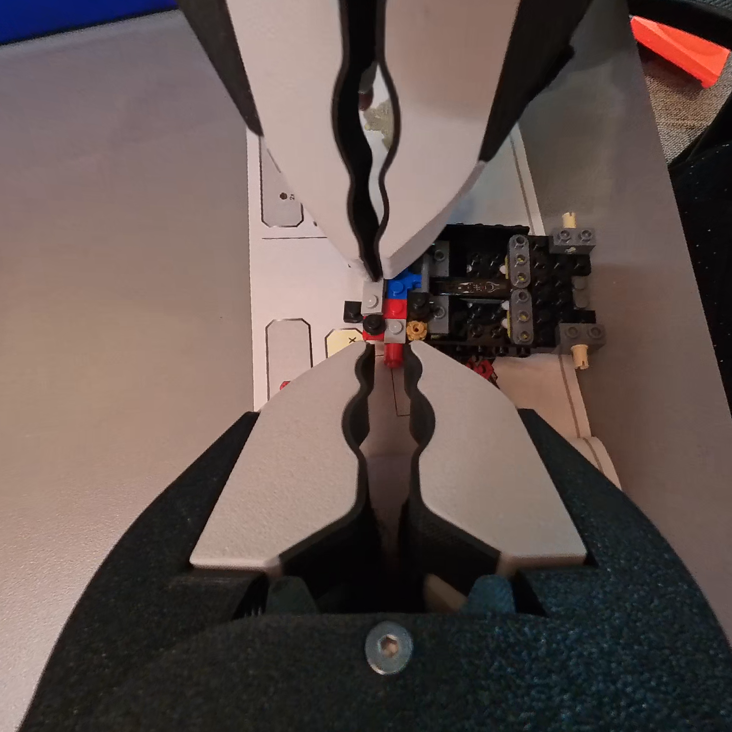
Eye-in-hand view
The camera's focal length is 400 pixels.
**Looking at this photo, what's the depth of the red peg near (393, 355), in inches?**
I'd say 5.8 in.

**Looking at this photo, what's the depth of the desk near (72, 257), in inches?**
I'd say 6.5 in.

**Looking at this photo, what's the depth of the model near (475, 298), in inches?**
I'd say 6.1 in.

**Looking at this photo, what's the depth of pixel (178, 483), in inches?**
I'd say 3.1 in.

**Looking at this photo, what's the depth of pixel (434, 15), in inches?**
I'd say 3.1 in.

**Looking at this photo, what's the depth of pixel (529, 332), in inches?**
I'd say 5.7 in.

